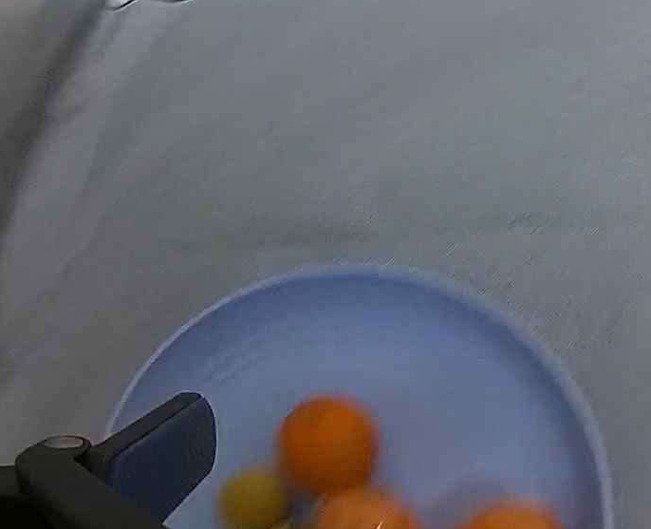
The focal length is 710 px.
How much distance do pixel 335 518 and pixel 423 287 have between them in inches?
3.82

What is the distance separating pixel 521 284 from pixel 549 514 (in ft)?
0.343

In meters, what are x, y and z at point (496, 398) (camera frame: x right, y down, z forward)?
(0.064, 0.051, 0.260)

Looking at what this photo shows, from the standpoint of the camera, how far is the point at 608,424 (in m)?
0.252

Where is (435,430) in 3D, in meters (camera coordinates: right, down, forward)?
(0.041, 0.064, 0.264)

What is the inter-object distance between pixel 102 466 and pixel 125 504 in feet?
0.068

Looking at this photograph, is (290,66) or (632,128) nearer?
(632,128)

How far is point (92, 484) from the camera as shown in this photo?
0.293ft

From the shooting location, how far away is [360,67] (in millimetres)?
375

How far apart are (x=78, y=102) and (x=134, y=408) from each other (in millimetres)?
215

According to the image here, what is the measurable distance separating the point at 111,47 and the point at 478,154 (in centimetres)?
25.8

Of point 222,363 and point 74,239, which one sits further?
point 74,239

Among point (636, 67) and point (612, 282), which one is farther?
point (636, 67)

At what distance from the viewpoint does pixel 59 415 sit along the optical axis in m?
0.313

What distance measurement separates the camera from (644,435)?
0.246 meters

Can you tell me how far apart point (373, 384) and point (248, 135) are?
16.0 cm

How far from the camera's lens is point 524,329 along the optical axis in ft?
0.927

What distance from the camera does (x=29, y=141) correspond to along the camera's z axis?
372 mm

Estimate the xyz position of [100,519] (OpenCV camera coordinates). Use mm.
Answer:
(-29, 31, 80)

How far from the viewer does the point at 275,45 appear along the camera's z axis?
0.403 meters

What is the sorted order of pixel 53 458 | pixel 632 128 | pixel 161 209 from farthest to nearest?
pixel 161 209 > pixel 632 128 > pixel 53 458

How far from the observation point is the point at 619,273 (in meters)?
0.281

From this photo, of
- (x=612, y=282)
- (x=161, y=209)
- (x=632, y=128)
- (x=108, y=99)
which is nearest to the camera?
(x=612, y=282)
